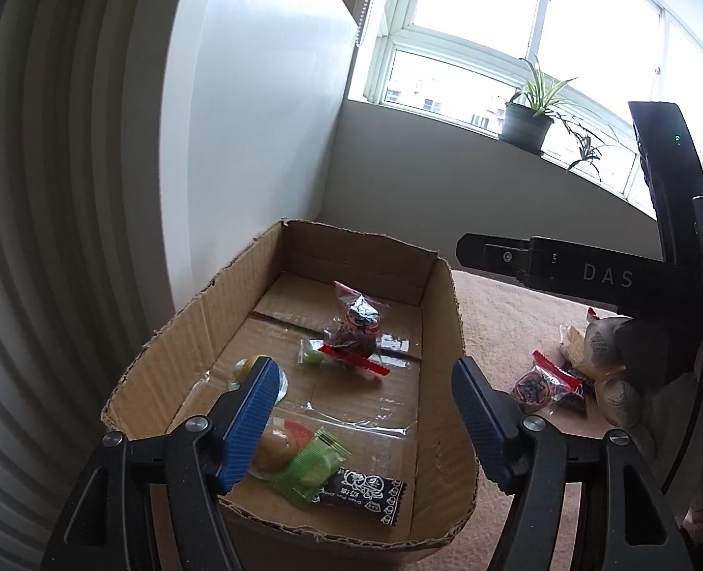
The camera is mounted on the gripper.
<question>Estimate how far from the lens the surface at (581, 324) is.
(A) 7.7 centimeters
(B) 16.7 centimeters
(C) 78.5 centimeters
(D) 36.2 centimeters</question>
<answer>D</answer>
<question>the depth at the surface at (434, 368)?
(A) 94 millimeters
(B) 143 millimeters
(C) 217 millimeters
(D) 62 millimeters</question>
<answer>C</answer>
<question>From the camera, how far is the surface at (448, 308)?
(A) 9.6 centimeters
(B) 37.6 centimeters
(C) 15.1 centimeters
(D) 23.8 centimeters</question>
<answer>D</answer>
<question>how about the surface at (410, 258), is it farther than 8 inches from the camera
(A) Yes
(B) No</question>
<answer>A</answer>
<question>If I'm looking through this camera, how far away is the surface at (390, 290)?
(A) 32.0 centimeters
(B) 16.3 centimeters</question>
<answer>A</answer>
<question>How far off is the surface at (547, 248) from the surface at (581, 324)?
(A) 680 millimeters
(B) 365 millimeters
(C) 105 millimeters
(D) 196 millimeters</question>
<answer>B</answer>
